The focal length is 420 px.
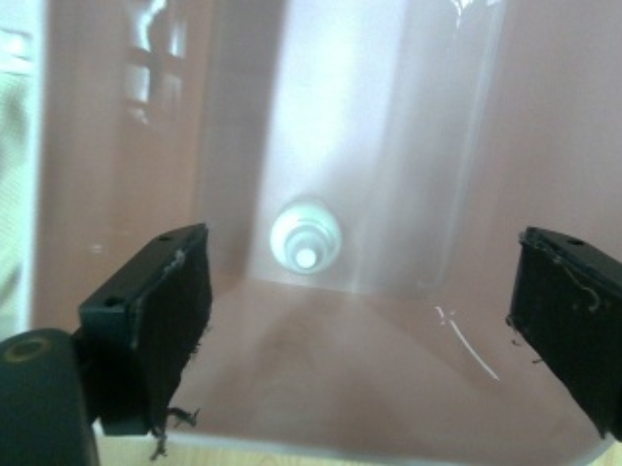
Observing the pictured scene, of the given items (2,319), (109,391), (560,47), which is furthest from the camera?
(2,319)

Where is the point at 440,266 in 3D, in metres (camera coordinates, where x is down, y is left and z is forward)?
(0.019, -0.071, 0.231)

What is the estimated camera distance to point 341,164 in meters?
0.220

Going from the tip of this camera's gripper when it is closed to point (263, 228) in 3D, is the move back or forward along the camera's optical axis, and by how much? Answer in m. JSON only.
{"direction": "forward", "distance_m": 0.114}

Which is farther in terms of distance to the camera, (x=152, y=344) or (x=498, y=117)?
(x=498, y=117)

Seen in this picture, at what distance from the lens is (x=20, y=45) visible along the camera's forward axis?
22.1 centimetres

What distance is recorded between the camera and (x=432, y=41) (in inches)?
8.21

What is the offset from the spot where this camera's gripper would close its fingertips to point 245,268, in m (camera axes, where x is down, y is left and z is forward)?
(0.013, 0.046, 0.118)

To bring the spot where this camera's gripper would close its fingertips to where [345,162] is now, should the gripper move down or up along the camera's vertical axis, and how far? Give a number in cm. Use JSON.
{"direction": "up", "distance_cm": 4.3}

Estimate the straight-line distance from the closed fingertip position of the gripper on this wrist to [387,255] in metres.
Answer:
0.122

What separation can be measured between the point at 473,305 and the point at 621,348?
169mm

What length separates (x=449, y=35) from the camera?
208mm

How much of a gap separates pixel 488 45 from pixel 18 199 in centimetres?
27.7

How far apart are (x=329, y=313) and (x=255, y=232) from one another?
5.8cm

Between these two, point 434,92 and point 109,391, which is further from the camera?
point 434,92

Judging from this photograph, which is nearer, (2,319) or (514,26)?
(514,26)

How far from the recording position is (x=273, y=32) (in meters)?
0.207

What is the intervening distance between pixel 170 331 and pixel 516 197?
0.197 meters

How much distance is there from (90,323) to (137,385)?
0.042 ft

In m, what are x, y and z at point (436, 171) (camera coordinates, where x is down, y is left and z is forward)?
(-0.032, -0.066, 0.221)

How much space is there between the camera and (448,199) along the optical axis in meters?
0.224

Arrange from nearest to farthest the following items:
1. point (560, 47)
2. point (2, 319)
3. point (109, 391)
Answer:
point (109, 391) → point (560, 47) → point (2, 319)

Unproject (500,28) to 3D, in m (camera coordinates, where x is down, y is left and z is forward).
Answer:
(-0.102, -0.094, 0.206)

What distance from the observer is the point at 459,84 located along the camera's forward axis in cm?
21.3

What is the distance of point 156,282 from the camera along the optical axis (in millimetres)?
74

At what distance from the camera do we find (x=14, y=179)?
0.251 m

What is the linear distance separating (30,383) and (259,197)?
173 millimetres
